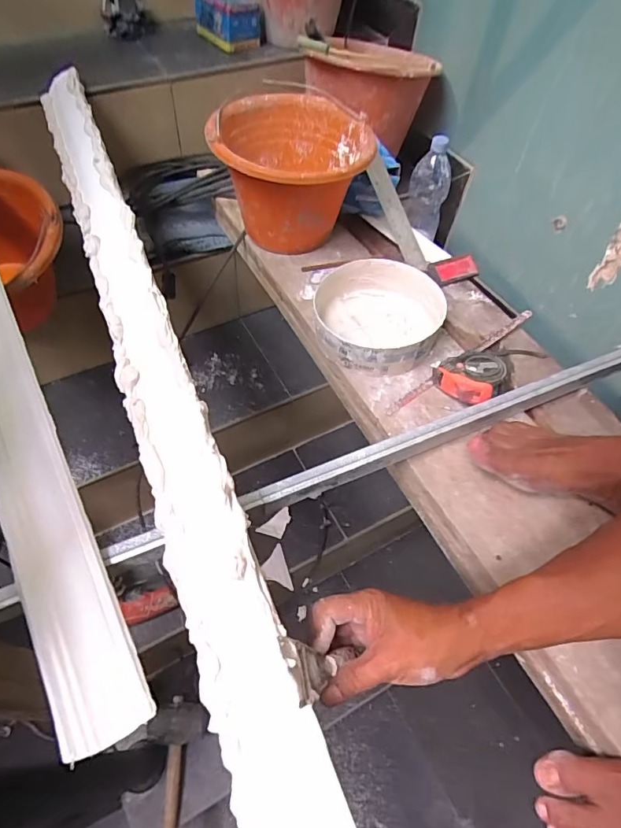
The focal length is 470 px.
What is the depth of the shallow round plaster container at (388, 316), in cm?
67.2
